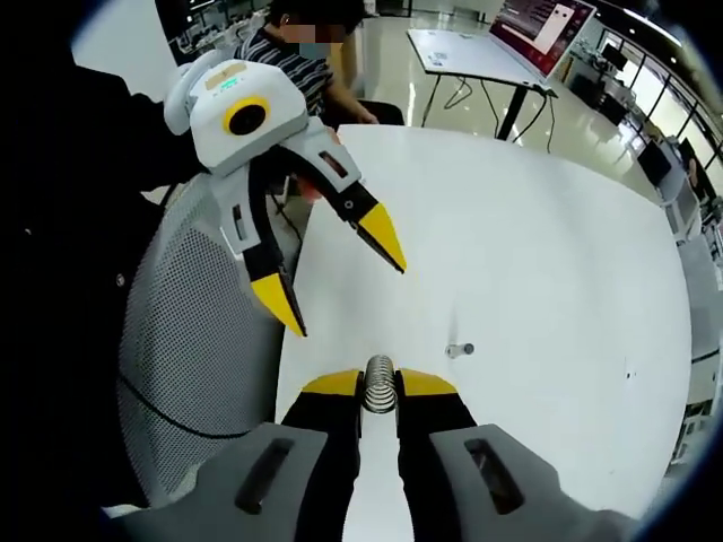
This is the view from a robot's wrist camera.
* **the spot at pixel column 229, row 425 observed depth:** 22 cm
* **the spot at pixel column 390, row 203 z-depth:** 34 cm
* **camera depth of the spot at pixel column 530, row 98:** 198 cm
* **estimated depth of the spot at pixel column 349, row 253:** 31 cm
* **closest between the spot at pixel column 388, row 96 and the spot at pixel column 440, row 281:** the spot at pixel column 440, row 281
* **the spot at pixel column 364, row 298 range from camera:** 29 cm
